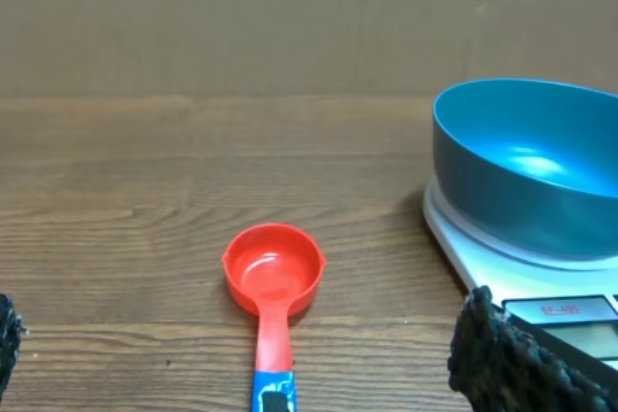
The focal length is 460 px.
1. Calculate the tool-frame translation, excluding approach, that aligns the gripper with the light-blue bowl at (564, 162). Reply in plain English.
The alignment correction needed for the light-blue bowl at (564, 162) in gripper coordinates is 10.3 inches to the right and 3.7 inches down.
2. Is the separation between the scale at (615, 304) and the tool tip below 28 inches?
Yes
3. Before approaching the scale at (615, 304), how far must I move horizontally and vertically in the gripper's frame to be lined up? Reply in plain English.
The alignment correction needed for the scale at (615, 304) in the gripper frame is 9.1 inches to the right and 5.2 inches down.
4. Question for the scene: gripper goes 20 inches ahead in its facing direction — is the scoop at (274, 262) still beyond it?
No
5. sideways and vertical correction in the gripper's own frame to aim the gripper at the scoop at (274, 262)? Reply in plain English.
To center the scoop at (274, 262) on the tool axis, the gripper moves 0.9 inches to the right and 5.3 inches down.
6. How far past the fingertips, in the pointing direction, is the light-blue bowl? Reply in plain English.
The forward offset of the light-blue bowl from the gripper's fingertips along the gripper's axis is 10.3 inches.
